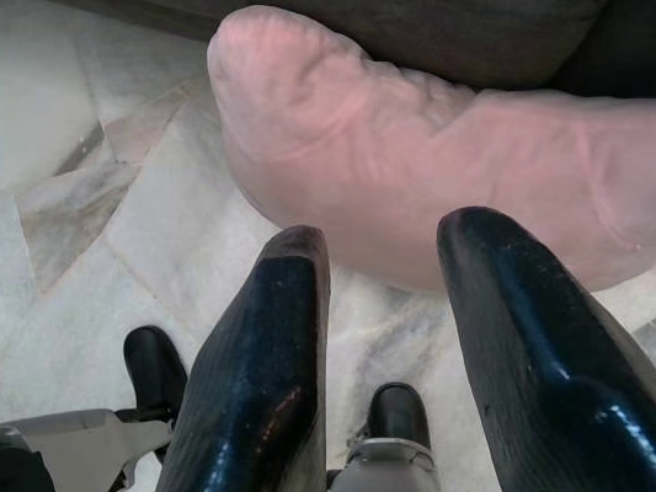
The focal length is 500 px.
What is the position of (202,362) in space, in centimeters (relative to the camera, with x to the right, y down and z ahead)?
(-1.6, 1.5, 6.3)

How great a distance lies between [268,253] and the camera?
0.08m

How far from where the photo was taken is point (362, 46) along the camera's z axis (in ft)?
1.23

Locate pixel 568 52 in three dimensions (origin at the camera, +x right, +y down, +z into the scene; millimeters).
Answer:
(155, -126, 319)

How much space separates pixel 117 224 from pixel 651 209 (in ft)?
2.13

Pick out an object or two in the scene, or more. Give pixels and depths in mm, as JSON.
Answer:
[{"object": "pillow", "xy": [417, 175], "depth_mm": 365}]

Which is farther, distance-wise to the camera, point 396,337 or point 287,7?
point 396,337

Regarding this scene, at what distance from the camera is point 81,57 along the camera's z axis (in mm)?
769

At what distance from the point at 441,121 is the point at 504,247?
0.31m

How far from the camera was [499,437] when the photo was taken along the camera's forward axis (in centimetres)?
7.5

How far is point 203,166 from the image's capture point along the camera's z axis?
27.94 inches

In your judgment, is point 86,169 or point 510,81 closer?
point 510,81

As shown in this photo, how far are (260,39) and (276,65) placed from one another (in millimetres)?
21

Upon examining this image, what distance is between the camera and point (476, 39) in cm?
32.0

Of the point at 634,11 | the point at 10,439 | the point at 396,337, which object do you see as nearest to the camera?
the point at 634,11

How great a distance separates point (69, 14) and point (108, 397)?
614mm

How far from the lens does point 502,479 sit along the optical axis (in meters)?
0.08

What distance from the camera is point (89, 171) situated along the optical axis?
0.73 meters
